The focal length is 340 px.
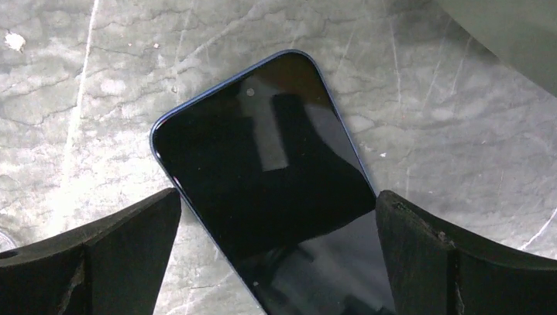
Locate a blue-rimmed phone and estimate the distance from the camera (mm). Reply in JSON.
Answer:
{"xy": [273, 187], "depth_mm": 155}

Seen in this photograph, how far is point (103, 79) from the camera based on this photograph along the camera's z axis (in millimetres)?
141

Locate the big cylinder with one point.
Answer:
(514, 32)

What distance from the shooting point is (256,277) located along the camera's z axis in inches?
6.70

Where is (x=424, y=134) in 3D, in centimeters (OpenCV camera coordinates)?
(6.6, -1.1, 15.0)

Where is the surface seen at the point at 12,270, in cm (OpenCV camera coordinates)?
(-4.8, 2.0, 6.2)

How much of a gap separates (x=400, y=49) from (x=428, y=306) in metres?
0.099

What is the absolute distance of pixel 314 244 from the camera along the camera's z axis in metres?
0.166

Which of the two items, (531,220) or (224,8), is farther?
(531,220)

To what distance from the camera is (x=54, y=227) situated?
164 millimetres

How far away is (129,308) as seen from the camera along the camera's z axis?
0.105m

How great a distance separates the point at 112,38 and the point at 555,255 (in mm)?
240

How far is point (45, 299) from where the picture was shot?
70 mm

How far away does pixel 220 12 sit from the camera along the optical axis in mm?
133

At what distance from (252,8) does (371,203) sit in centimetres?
10.2

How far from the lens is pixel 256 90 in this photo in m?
0.139

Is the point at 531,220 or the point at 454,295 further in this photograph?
the point at 531,220

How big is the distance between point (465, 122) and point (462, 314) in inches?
3.97

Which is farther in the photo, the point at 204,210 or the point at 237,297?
the point at 237,297
